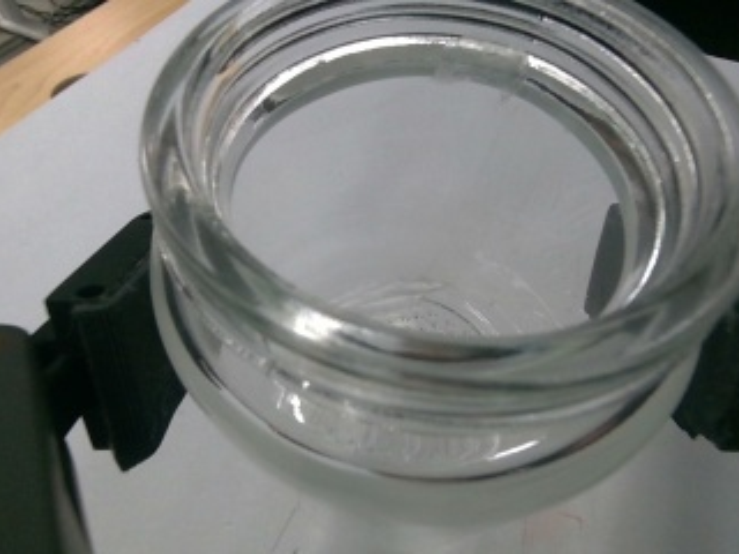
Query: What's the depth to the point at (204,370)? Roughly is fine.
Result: Approximately 8 centimeters.
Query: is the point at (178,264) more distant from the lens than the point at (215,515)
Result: No
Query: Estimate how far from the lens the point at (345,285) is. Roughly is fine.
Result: I'd estimate 19 centimeters.
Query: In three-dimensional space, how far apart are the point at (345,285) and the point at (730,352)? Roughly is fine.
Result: It comes to 13 centimeters.
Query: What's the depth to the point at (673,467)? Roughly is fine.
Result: Approximately 22 centimeters.
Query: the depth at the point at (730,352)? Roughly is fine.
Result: Estimated at 8 centimeters.
